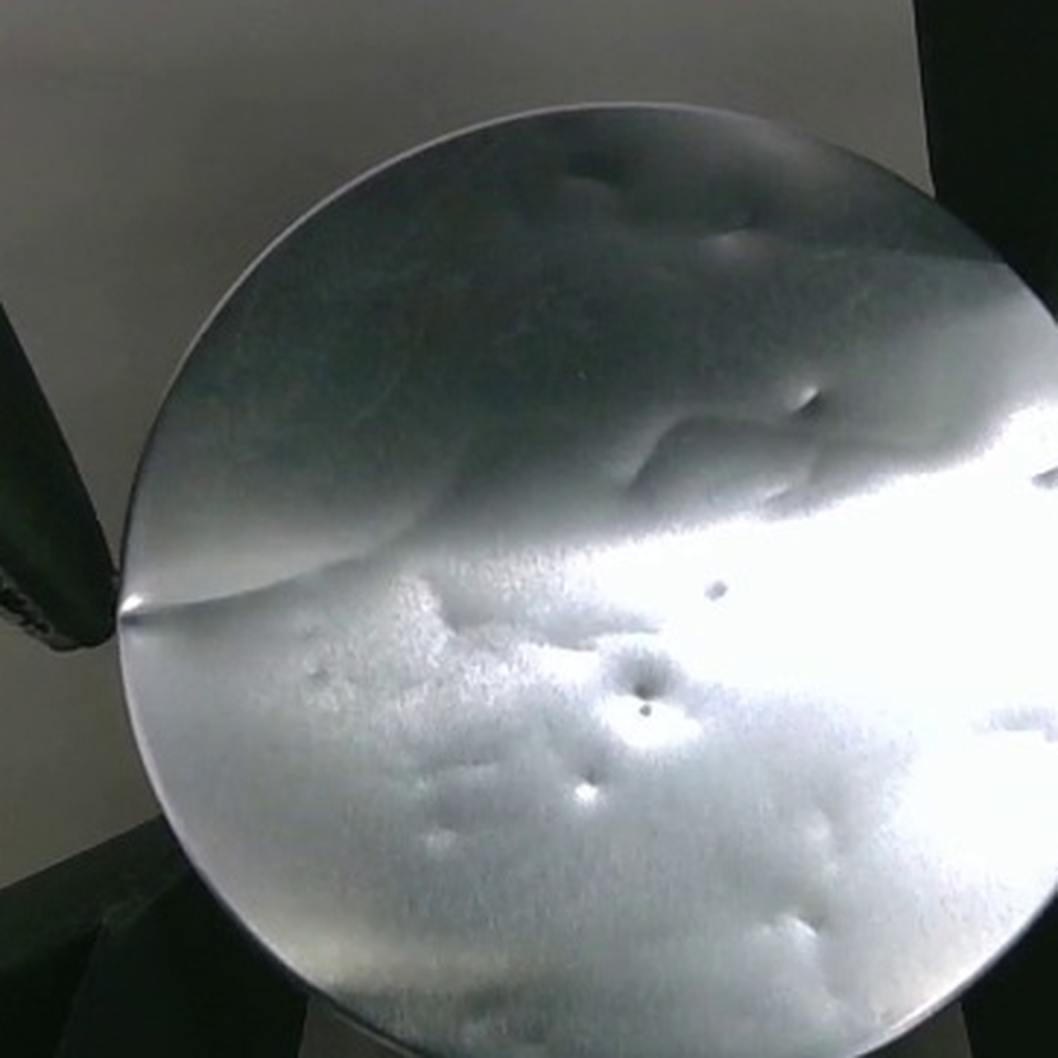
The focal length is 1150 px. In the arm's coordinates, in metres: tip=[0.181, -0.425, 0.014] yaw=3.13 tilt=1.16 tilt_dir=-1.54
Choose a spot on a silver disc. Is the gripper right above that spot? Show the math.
Silver disc: pixel (632, 626)
Going straight down, the gripper lands at: (633, 762)
Error right in the image ~ 0.007 m
Error up in the image ~ 0.000 m
Image right, in the arm's axes = (cos(yaw), sin(yaw)) = (cos(3.13), sin(3.13)) = (-1.000, 0.012)
Image up, in the arm's axes = (-sin(yaw), cos(yaw)) = (-0.012, -1.000)
Move = error right * image right + error up * image up = 0.007 * (-1.000, 0.012) + 0.000 * (-0.012, -1.000) = (-0.007, 0.000) m
Target = tip + move = (0.181, -0.425) + (-0.007, 0.000) = (0.174, -0.425) m
Length of the move = sqrt((-0.007)**2 + 0.000**2) = 0.007 m
Lined up (within 0.02 m)? 0.007 < 0.02, so yes
